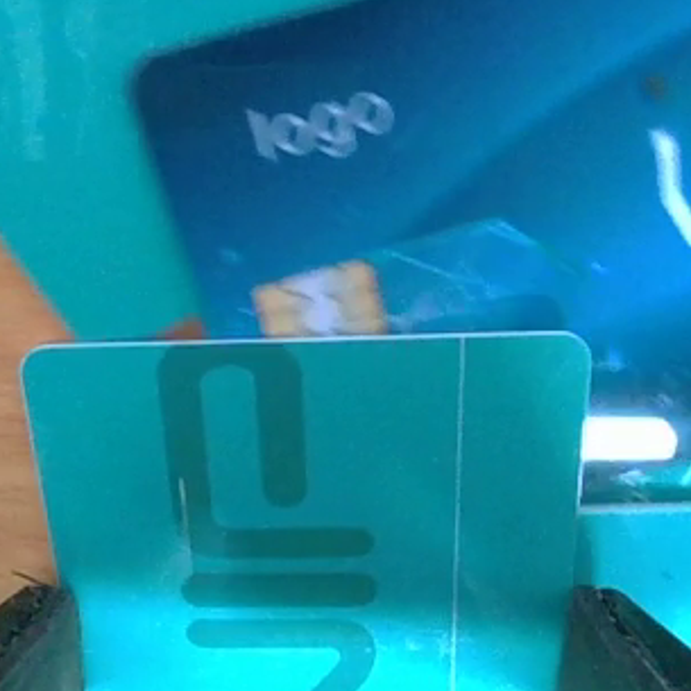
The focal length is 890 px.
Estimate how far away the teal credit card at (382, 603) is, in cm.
9.4
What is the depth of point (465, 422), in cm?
8.7
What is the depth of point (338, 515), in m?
0.089
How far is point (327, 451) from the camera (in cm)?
8.7
